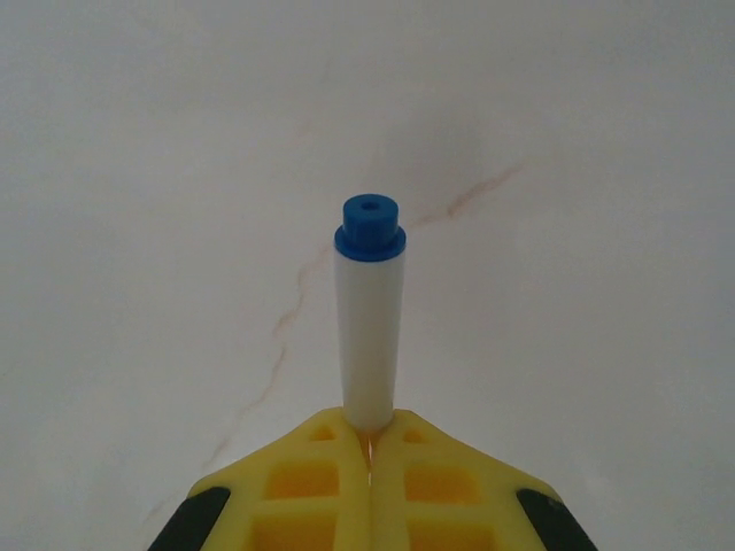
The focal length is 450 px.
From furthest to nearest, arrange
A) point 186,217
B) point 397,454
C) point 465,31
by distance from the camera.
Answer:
point 186,217 → point 465,31 → point 397,454

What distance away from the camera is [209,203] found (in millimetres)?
140

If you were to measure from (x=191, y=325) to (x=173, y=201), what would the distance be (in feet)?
0.14

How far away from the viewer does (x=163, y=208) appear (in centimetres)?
14.2

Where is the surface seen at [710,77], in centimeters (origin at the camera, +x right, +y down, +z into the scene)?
(8.7, -5.0, 11.3)

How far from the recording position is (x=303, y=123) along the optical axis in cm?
13.0

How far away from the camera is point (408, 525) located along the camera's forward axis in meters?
0.06

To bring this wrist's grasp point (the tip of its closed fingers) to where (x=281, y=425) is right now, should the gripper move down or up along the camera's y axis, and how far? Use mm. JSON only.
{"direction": "down", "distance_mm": 18}

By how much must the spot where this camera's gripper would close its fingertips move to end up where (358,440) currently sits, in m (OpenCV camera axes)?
(-0.002, -0.005, -0.015)

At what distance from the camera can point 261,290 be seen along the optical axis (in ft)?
0.47

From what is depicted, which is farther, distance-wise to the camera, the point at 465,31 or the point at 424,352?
the point at 424,352

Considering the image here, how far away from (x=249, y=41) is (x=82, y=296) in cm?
10.2

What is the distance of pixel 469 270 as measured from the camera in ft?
0.44

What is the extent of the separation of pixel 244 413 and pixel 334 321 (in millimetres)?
49

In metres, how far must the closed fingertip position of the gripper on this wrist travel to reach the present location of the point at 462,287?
0.06

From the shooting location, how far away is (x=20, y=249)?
15.3 centimetres

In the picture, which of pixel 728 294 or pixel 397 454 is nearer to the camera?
pixel 397 454

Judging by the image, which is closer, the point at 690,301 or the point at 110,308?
the point at 690,301

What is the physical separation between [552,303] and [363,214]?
0.306ft

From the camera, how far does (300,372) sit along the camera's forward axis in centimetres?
15.0

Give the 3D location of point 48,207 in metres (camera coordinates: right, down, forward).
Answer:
(-0.105, -0.023, 0.148)

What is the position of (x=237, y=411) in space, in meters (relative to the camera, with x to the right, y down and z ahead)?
(-0.045, 0.048, 0.158)

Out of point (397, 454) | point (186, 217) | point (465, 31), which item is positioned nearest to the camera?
point (397, 454)

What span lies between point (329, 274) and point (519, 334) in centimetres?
6.1

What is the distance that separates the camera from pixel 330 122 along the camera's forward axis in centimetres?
12.9

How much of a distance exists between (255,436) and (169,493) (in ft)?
0.15

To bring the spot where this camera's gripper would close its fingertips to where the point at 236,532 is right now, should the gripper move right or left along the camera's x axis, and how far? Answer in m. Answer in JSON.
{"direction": "left", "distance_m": 0.017}
